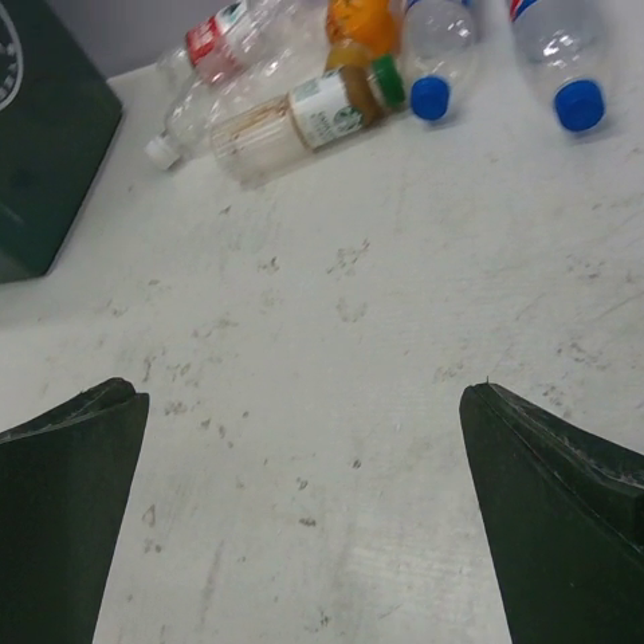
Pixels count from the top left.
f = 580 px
Question: A stop to keep the bottle near column 556, row 63 from being dragged toward the gripper should go on which side of the bottle near column 556, row 63, right or left, in the camera's view?
Answer: Left.

Question: If the bottle near column 556, row 63 tows the green cap near column 385, row 74 behind it, which way is the pair heading in the image, left or right?
Answer: Right.

